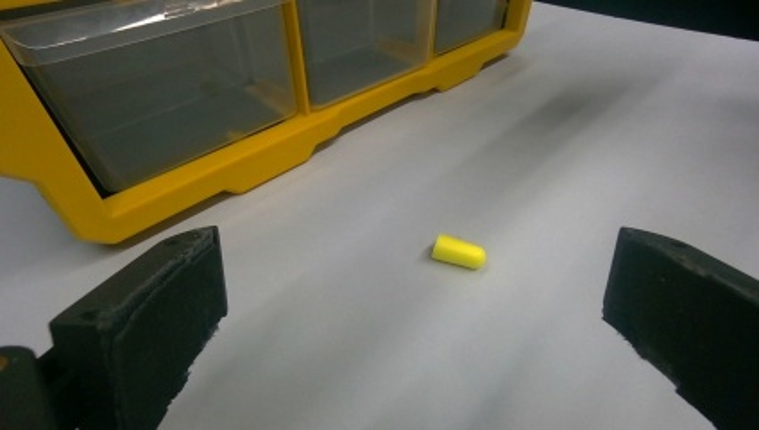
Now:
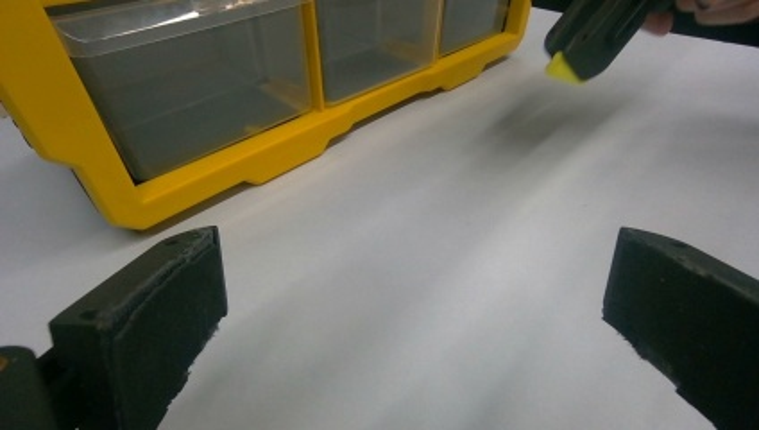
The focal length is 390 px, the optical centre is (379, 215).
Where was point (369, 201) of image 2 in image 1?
[356, 212]
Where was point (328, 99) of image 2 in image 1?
[314, 103]
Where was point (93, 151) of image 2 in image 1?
[54, 165]
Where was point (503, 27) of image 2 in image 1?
[503, 24]
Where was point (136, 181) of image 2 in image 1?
[105, 194]
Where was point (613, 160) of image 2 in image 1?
[615, 167]
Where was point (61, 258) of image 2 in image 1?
[28, 275]
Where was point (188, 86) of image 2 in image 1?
[160, 93]
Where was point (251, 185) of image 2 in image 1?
[232, 194]
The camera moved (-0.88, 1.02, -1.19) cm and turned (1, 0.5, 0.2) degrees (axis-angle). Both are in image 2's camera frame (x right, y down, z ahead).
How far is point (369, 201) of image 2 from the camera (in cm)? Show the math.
Same point in image 1: (356, 212)
Lens distortion: small
Corrected for the turn = (356, 212) rotated by (-1, -0.5, -0.2) degrees = (353, 219)
Disparity in y = 219 − 201 = 18 px
Pixels from centre = 219 − 215 = 4 px
Depth = (focal length × move down − pixels from centre × move ahead) / disparity = (390 × 1.02 − 4 × (-1.19)) / 18 = (397.8 − (-4.76)) / 18 = 402.56 / 18 = 22.4 cm
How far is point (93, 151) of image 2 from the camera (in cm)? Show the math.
Same point in image 1: (54, 165)
Lens distortion: small
Corrected for the turn = (54, 165) rotated by (-1, -0.5, -0.2) degrees = (49, 173)
Disparity in x = 49 − 93 = -44 px
Pixels from centre = 49 − 379 = -330 px
Depth = (focal length × move right − pixels from centre × move ahead) / disparity = (390 × (-0.88) − (-330) × (-1.19)) / (-44) = (-343.2 − 392.7) / (-44) = -735.9 / (-44) = 16.7 cm
